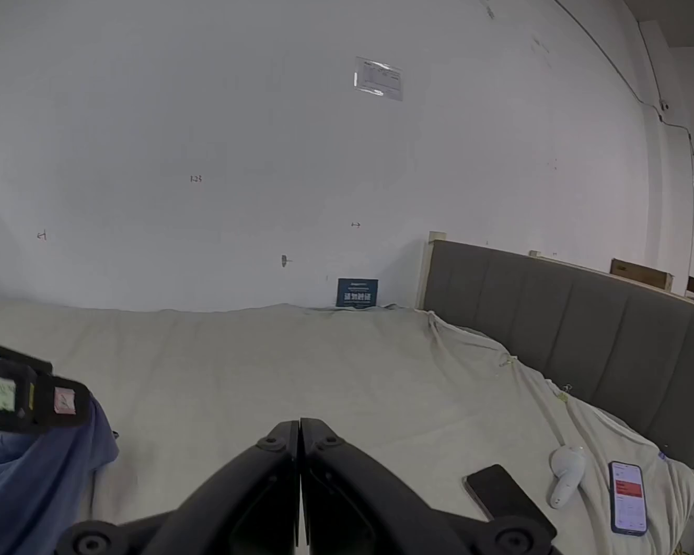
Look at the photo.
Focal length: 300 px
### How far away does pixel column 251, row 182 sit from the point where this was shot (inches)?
Estimated at 39.3 inches.

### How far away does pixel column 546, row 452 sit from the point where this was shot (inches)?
Estimated at 15.6 inches.

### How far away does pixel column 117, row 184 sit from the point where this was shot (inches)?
Estimated at 31.8 inches.

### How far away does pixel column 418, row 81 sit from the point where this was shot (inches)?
Estimated at 45.3 inches.

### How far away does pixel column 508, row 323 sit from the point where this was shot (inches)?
Estimated at 31.0 inches.

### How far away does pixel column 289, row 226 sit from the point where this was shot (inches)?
Estimated at 42.5 inches.

